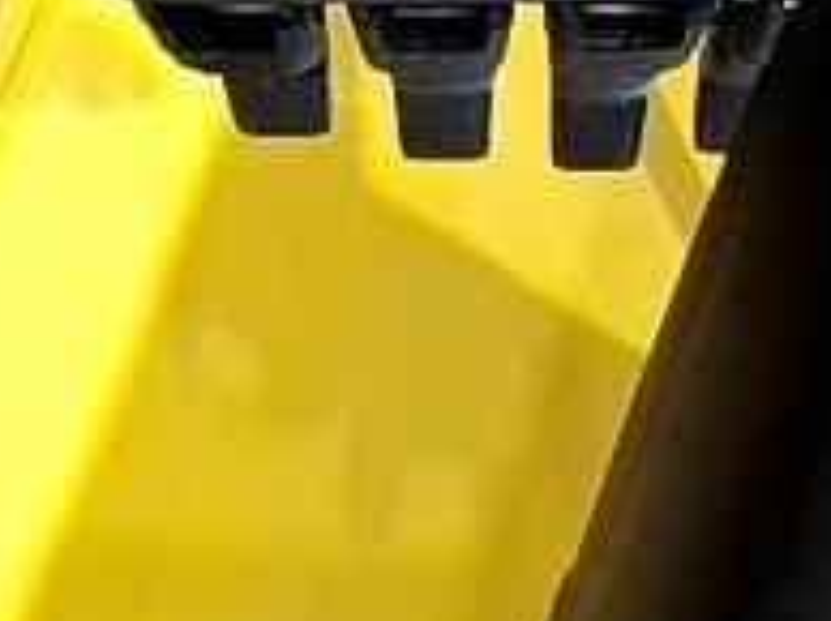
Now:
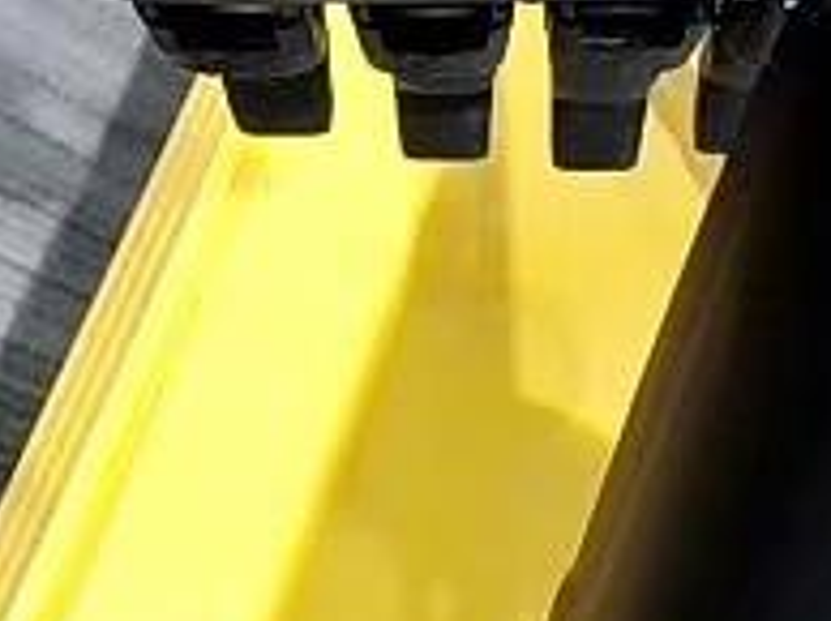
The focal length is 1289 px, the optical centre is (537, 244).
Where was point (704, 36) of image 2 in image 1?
on the gripper
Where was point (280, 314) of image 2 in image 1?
[125, 83]
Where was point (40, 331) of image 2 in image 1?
out of view
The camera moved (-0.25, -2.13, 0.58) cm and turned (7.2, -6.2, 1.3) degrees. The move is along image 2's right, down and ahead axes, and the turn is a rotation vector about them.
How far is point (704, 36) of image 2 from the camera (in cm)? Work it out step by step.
Match in image 1: it moves with the camera, so can't triangulate
Estimated depth ≈ 14.2 cm
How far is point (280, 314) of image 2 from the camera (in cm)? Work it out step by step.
Match in image 1: (125, 83)
Lens distortion: small
Without the rotation = (125, 83) rotated by (-7.2, 6.2, -1.3) degrees = (275, 256)
Shift in y = 256 - 314 = -58 px
Pixels from centre = 256 - 244 = 12 px
Depth = (focal length · move down - pixels from centre · move ahead) / shift = (1289 · (-2.13) - 12 · 0.58) / (-58) = (-2745.57 - 6.96) / (-58) = -2752.53 / (-58) = 47.5 cm
